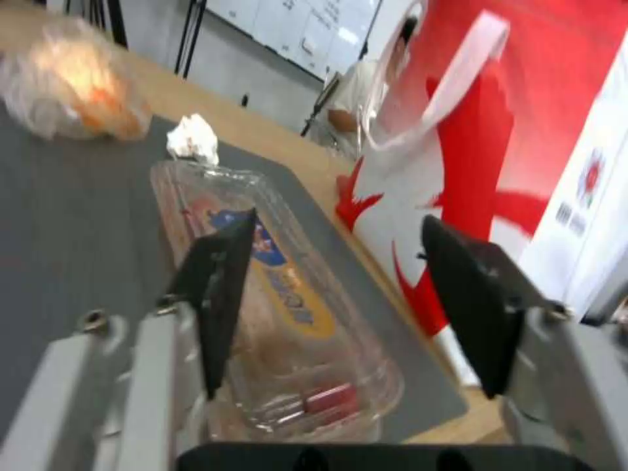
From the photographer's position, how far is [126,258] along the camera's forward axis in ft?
0.70

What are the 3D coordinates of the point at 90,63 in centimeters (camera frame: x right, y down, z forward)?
(-19.3, -11.1, 26.9)

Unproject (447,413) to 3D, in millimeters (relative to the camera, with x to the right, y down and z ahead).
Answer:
(110, 111, 261)

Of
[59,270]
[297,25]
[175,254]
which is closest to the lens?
[59,270]

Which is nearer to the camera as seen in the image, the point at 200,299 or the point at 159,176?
the point at 200,299

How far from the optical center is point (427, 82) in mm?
310

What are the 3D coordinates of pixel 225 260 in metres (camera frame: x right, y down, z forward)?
(-0.026, 0.005, 0.093)

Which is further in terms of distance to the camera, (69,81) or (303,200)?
(303,200)

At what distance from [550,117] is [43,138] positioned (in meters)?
0.41

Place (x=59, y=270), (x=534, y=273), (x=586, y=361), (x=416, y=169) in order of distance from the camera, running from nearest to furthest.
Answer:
(x=586, y=361), (x=59, y=270), (x=534, y=273), (x=416, y=169)

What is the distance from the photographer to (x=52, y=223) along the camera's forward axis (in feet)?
0.66

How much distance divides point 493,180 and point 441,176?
53 mm

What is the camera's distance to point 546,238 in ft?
0.90

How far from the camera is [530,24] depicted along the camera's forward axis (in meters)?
0.24

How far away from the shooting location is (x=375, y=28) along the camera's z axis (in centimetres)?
322.6

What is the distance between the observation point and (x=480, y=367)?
3.63 inches

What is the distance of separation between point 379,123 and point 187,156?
22.3 cm

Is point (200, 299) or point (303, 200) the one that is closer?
point (200, 299)

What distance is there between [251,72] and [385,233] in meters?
2.96

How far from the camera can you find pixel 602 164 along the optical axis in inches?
10.41

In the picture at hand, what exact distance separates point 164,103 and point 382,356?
1.315 ft

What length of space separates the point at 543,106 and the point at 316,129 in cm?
202.8

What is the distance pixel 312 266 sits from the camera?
327 mm
